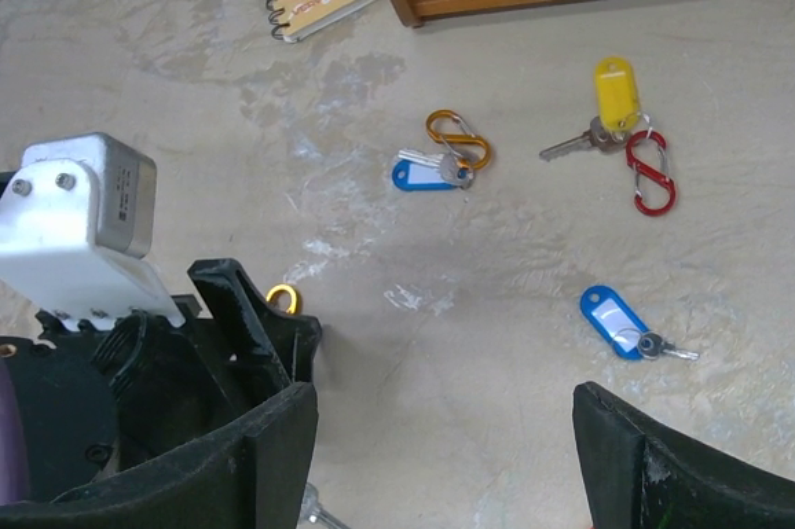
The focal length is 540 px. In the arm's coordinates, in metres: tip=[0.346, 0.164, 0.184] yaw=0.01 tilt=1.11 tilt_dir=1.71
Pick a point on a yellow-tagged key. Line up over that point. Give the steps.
Yellow-tagged key: at (615, 94)
Where the gripper would land: (525, 420)
Offset right in the picture: about 0.063 m
Offset up in the picture: about 0.191 m
Picture right, in the arm's axes = (cos(yaw), sin(yaw)) = (cos(0.01), sin(0.01)) = (1.000, 0.010)
Picture up, in the arm's axes = (-sin(yaw), cos(yaw)) = (-0.010, 1.000)
Move = offset right * picture right + offset up * picture up = 0.063 * (1.000, 0.010) + 0.191 * (-0.010, 1.000) = (0.061, 0.192) m
Goal = tip + move = (0.346, 0.164) + (0.061, 0.192) = (0.407, 0.356) m
Distance to move = sqrt(0.061^2 + 0.192^2) = 0.201 m
Already lined up (within 0.02 m)? 0.201 >= 0.02, so no
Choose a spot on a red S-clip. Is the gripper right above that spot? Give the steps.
Red S-clip: at (649, 172)
Where the gripper would land: (525, 420)
Offset right in the picture: about 0.077 m
Offset up in the picture: about 0.138 m
Picture right, in the arm's axes = (cos(yaw), sin(yaw)) = (cos(0.01), sin(0.01)) = (1.000, 0.010)
Picture up, in the arm's axes = (-sin(yaw), cos(yaw)) = (-0.010, 1.000)
Move = offset right * picture right + offset up * picture up = 0.077 * (1.000, 0.010) + 0.138 * (-0.010, 1.000) = (0.076, 0.139) m
Goal = tip + move = (0.346, 0.164) + (0.076, 0.139) = (0.422, 0.303) m
Distance to move = sqrt(0.076^2 + 0.139^2) = 0.158 m
Lined up (within 0.02 m)? 0.158 >= 0.02, so no
